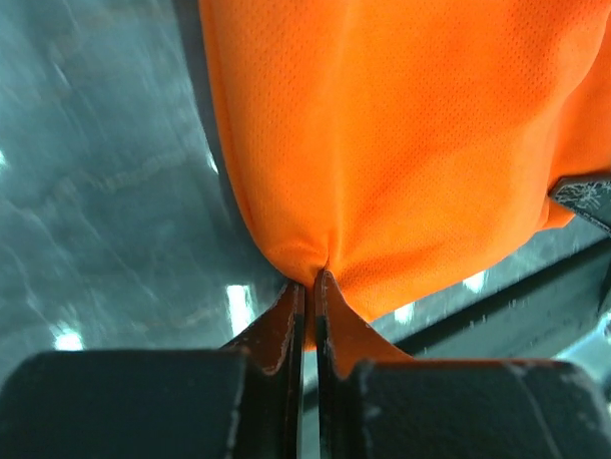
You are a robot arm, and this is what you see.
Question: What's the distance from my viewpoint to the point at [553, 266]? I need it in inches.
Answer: About 11.3 in.

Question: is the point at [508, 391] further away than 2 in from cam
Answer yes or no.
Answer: No.

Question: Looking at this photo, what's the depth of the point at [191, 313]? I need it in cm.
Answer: About 13.8 cm.

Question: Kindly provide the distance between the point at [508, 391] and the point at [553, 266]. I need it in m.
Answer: About 0.307 m.

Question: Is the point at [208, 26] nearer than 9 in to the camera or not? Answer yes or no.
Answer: Yes.

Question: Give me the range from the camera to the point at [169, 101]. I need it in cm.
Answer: About 10.4 cm.

